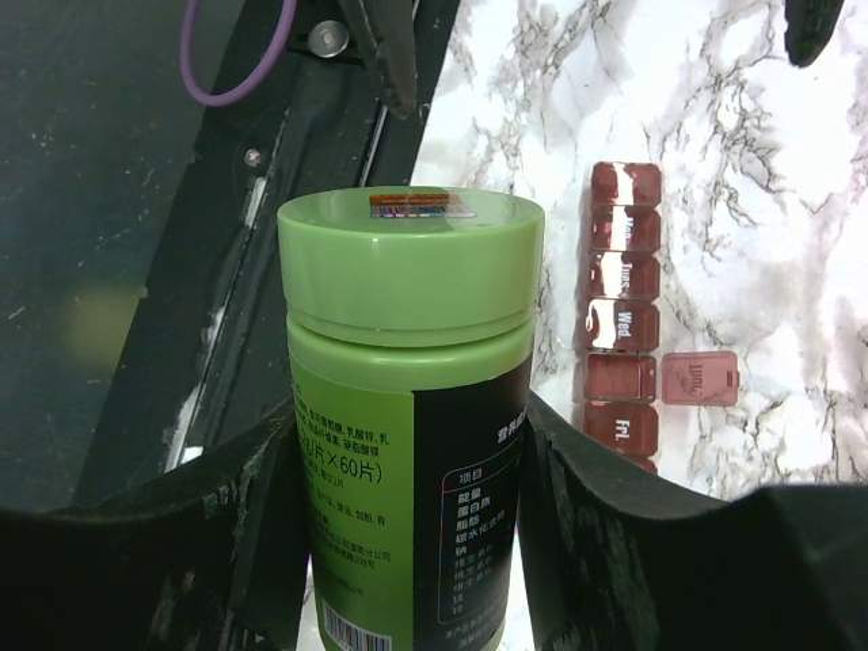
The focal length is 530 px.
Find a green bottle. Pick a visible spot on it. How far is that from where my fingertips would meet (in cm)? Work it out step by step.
Where the fingertips would meet: at (415, 399), depth ~ 14.9 cm
Green bottle: at (411, 284), depth ~ 7.9 cm
Forward = object depth - fingertip depth = 7.9 - 14.9 = -7.0 cm
Right of the fingertips ~ 0.2 cm
Down from the fingertips ~ -2.6 cm
Straight-line distance = sqrt(forward**2 + right**2 + down**2) = sqrt((-7.0)**2 + 0.2**2 + (-2.6)**2) = 7.5 cm
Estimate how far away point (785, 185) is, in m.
0.325
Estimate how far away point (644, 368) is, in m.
0.294
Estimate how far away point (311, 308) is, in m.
0.087
